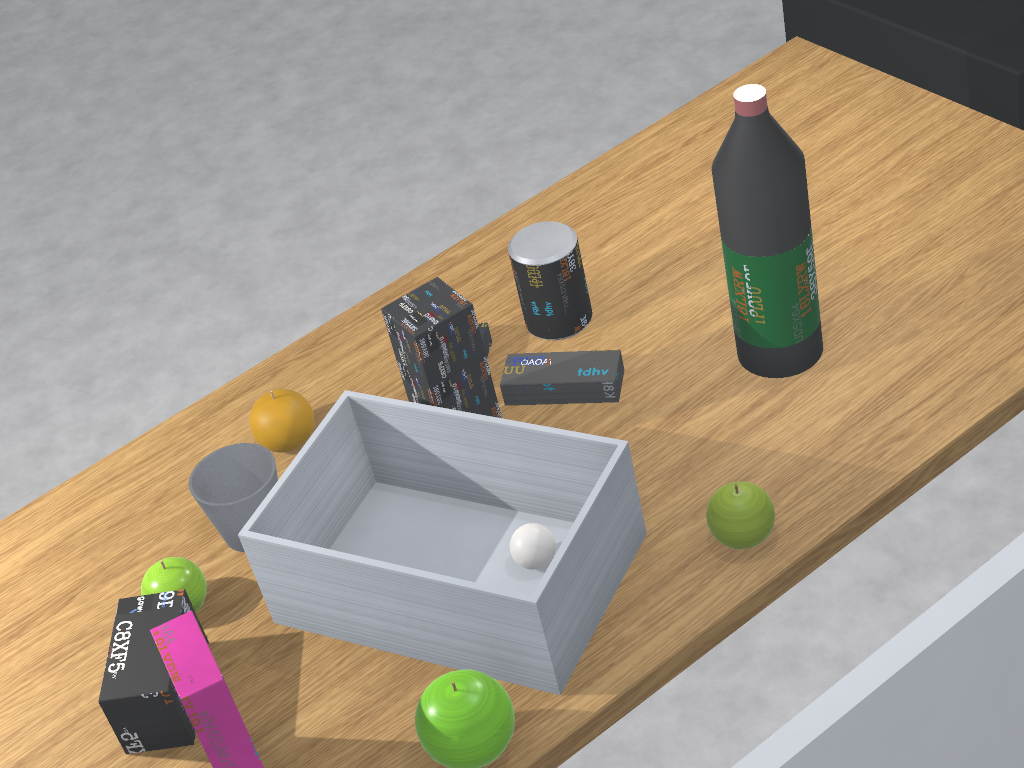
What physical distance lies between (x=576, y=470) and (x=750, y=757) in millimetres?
630

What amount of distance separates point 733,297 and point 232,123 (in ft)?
7.21

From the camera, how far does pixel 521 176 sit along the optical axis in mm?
3401

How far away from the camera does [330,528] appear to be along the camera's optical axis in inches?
68.12

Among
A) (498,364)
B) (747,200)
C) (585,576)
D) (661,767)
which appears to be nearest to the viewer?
(585,576)

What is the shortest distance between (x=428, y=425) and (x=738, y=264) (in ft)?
1.11

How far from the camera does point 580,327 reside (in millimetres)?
1912

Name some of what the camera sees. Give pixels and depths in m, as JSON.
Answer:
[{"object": "can", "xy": [550, 280], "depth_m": 1.860}, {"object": "ball", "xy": [532, 546], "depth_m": 1.634}]

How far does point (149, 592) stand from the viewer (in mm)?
1673

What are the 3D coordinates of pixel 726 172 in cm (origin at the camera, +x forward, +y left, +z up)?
(166.8, -20.1, 19.8)

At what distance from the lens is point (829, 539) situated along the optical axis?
1631 mm

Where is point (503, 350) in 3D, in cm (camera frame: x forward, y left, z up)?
(192.1, 0.9, 3.6)

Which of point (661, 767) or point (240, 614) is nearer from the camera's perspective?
point (240, 614)

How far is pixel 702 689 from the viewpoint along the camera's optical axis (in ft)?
7.83

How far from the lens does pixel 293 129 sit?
369.3 centimetres

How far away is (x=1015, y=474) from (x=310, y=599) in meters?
1.32

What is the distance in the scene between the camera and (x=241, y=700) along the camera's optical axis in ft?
5.29

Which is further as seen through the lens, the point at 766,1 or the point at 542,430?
the point at 766,1
